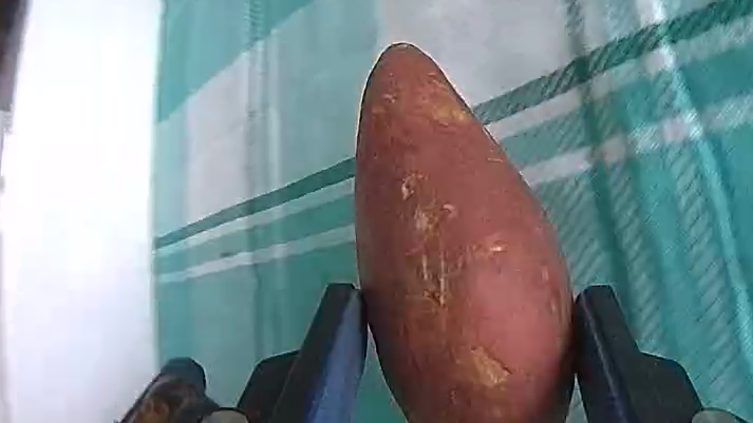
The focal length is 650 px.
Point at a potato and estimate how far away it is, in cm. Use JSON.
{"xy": [458, 256], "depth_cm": 10.1}
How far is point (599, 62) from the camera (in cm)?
15.4
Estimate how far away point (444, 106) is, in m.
0.124
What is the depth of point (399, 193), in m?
0.111
